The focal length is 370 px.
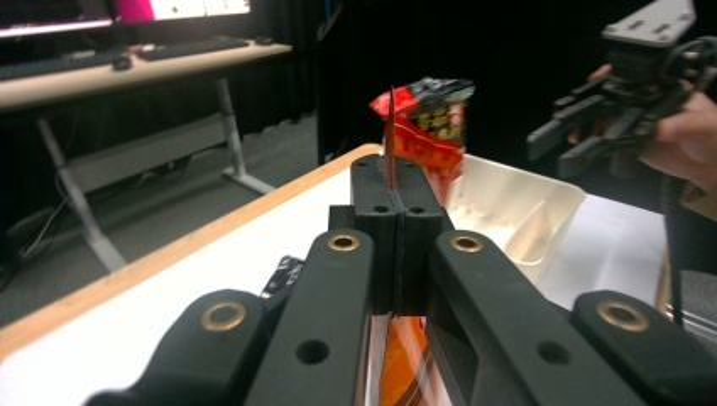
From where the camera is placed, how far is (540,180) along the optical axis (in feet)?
1.603

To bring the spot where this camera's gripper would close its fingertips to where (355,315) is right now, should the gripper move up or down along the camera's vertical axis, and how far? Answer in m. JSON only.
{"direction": "down", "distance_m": 0.022}

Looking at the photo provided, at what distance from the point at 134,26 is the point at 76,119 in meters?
0.525

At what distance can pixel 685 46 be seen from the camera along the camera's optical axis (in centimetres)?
31.1

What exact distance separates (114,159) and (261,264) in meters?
1.479

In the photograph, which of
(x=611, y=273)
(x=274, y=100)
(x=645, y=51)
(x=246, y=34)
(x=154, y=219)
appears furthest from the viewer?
(x=274, y=100)

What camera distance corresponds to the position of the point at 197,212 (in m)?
1.851

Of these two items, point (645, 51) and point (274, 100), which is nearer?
point (645, 51)

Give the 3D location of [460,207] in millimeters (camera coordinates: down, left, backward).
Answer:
(6, -163, -584)

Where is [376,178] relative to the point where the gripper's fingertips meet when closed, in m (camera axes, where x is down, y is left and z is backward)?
(-0.003, -0.001, -0.002)

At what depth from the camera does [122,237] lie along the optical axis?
5.505 ft

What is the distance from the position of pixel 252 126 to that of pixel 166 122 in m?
0.637

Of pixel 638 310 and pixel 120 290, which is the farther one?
pixel 120 290

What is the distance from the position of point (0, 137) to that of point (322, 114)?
134.7 centimetres

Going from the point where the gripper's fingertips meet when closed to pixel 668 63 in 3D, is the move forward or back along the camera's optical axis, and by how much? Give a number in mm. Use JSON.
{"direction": "forward", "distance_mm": 205}

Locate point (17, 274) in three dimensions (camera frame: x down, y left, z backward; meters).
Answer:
(0.288, 1.372, -1.468)

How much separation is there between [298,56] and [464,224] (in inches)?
47.33

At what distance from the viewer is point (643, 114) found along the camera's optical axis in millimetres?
325

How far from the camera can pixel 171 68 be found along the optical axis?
48.04 inches

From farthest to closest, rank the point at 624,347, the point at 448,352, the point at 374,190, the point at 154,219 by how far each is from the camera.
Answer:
1. the point at 154,219
2. the point at 374,190
3. the point at 448,352
4. the point at 624,347

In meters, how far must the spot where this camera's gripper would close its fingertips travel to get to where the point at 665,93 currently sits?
0.354

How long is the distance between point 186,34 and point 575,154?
1.933 m

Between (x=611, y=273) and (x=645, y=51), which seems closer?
(x=645, y=51)

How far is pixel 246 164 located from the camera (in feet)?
7.385

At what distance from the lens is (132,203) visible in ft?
6.331

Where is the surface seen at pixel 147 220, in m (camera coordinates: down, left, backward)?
(0.085, 1.033, -1.792)

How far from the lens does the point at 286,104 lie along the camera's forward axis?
107.27 inches
